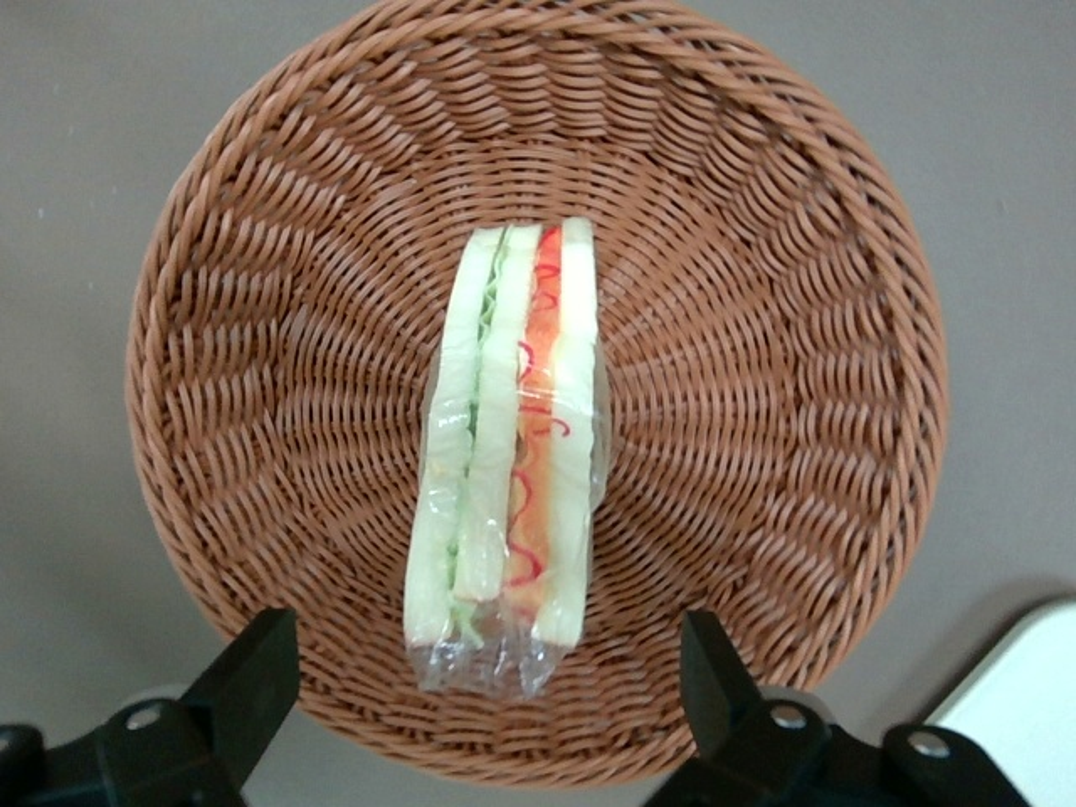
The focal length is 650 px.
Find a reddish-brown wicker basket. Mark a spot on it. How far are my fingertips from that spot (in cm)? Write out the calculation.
Where the fingertips would meet: at (494, 621), depth: about 16.3 cm
Reddish-brown wicker basket: at (770, 323), depth: about 26.0 cm
Ahead = object depth - fingertip depth = 26.0 - 16.3 = 9.7 cm
Right of the fingertips: about 10.3 cm
Down from the fingertips: about -8.8 cm
Distance = sqrt(ahead^2 + right^2 + down^2) = sqrt(9.7^2 + 10.3^2 + (-8.8)^2) = 16.7 cm
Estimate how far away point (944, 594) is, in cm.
28.8
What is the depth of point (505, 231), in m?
0.236
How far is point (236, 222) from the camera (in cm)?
23.8
